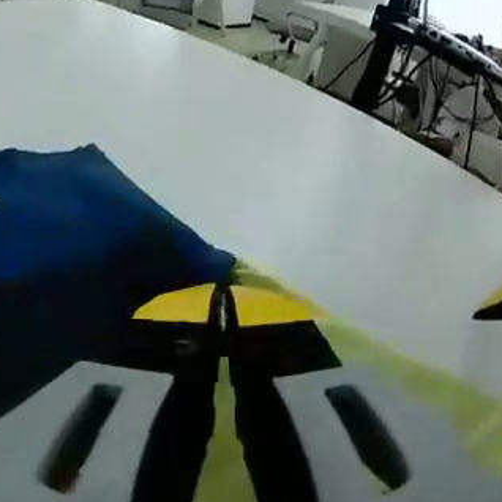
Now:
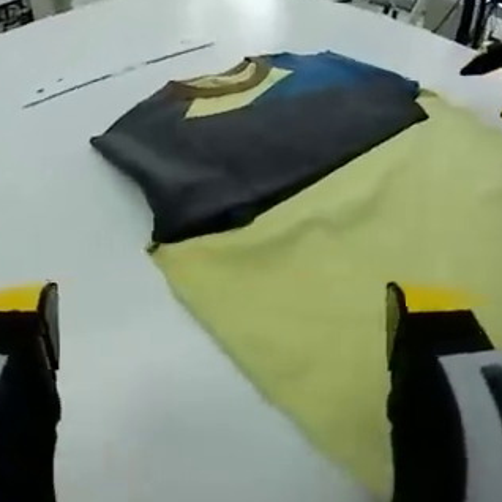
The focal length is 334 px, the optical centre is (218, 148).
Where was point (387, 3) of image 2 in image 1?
[285, 32]
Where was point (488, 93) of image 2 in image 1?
[400, 235]
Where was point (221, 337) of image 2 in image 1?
out of view
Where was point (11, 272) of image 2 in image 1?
out of view
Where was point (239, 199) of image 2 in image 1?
out of view
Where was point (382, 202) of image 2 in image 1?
out of view
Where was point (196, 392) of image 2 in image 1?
out of view
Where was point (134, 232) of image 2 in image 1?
out of view
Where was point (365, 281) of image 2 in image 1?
out of view
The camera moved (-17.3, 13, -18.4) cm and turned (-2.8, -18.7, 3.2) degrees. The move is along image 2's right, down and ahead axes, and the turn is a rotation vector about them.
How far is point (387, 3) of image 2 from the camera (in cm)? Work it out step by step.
Same point in image 1: (285, 32)
Lens distortion: too large to triangulate
Depth ≈ 266.9 cm
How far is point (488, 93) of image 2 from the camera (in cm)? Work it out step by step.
Same point in image 1: (400, 235)
Lens distortion: too large to triangulate
Depth ≈ 36.4 cm
